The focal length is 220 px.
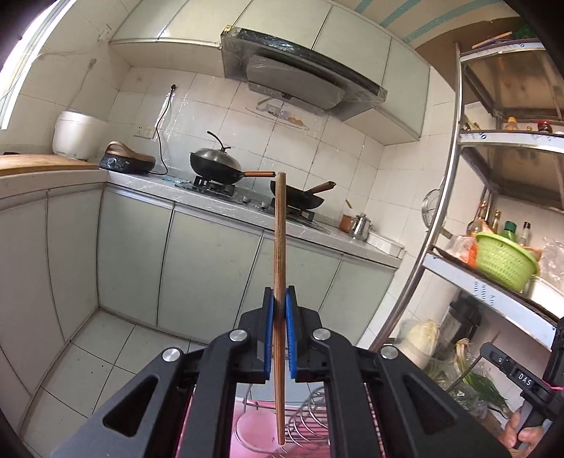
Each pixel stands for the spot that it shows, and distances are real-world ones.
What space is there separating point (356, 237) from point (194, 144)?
1.202 meters

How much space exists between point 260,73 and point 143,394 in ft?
4.737

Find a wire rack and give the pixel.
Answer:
[307,419]

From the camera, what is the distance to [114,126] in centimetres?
108.3

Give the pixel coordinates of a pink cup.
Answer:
(254, 430)

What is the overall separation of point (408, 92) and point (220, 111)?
1260 mm

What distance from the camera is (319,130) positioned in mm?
1379

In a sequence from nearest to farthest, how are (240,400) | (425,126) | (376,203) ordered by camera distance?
(240,400) < (425,126) < (376,203)

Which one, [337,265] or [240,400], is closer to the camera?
[240,400]

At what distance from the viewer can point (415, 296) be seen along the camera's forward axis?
91.8 cm

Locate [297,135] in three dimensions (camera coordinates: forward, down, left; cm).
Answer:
(136.5, -70.4, -12.1)

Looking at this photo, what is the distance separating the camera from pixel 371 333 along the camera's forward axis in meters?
1.130

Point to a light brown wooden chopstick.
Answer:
[280,229]

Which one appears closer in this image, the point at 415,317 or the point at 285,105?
the point at 415,317

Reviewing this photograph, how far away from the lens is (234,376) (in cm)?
6.7

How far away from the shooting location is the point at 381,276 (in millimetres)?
1095

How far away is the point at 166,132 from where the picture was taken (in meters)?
1.194

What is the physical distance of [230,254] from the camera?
0.916 meters

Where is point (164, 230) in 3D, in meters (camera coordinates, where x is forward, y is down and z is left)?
(0.836, -0.035, 0.496)

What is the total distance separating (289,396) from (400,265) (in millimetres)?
936
